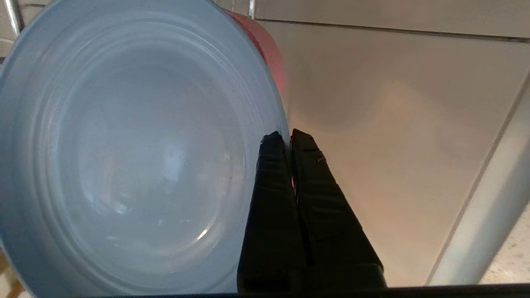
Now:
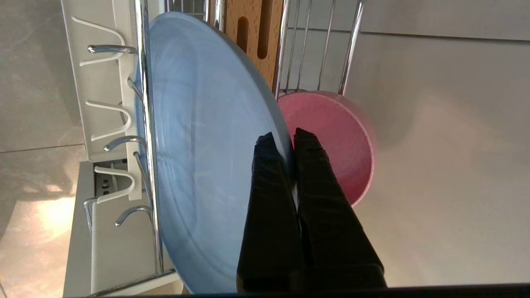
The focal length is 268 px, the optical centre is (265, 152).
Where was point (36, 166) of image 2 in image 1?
out of view
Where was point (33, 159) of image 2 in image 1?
out of view
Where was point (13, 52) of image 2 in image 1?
out of view
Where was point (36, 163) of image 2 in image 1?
out of view
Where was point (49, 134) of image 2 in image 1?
out of view
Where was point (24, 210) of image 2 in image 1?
out of view
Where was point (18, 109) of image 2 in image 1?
out of view
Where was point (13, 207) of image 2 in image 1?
out of view
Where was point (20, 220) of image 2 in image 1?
out of view
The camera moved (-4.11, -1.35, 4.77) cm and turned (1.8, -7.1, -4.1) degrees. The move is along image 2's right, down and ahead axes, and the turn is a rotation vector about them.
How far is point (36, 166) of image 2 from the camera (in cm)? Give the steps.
In image 1: out of view, so can't triangulate
Estimated depth ≈ 65.0 cm
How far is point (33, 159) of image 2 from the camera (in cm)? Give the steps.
In image 1: out of view, so can't triangulate
Estimated depth ≈ 64.1 cm
